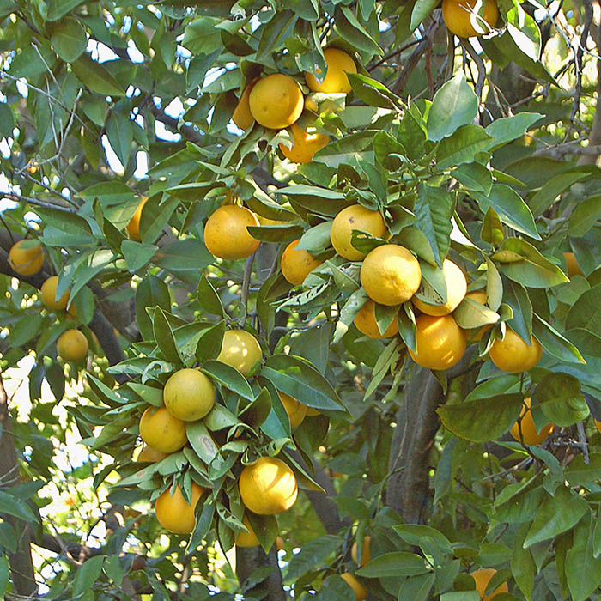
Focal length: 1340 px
Along whichever side is longest, how long is the green leaf near <482, 416>? Answer: It comes to about 0.10 meters.
Give me the width of the green leaf near <482, 416>, please. Answer: It's about 0.05 meters across.
